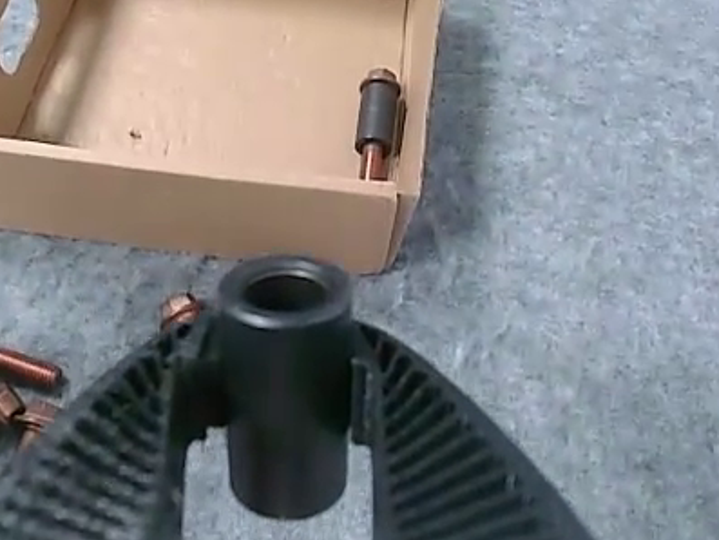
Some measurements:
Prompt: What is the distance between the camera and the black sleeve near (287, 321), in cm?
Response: I'd say 11.6 centimetres.

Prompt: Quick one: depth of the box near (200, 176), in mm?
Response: It's about 301 millimetres away.

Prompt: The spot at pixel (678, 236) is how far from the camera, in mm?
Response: 371 millimetres or so.

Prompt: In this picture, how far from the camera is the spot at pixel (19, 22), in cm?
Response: I'd estimate 41.9 centimetres.

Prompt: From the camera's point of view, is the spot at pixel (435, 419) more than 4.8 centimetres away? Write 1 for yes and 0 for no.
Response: 1

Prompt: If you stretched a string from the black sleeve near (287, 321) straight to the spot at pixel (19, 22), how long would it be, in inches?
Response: My estimate is 14.7 inches.

